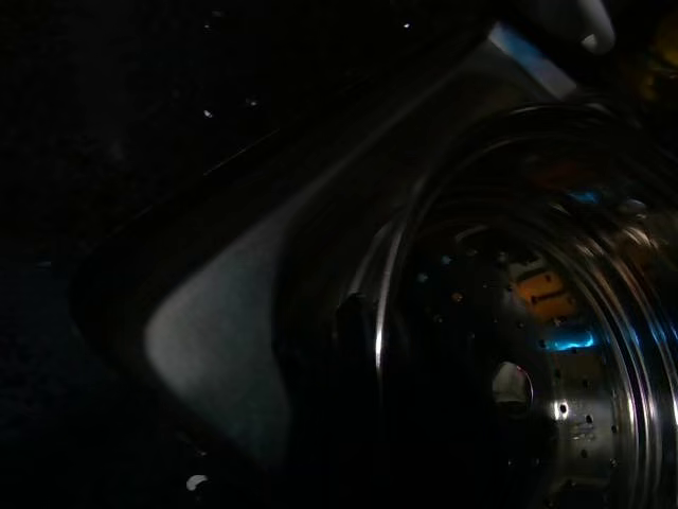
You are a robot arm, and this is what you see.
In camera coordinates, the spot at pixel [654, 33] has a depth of 14 inches.
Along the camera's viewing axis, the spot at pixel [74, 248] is 5 inches out.
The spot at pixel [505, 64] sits 12 inches from the camera.
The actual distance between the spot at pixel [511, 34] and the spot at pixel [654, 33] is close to 5 inches.
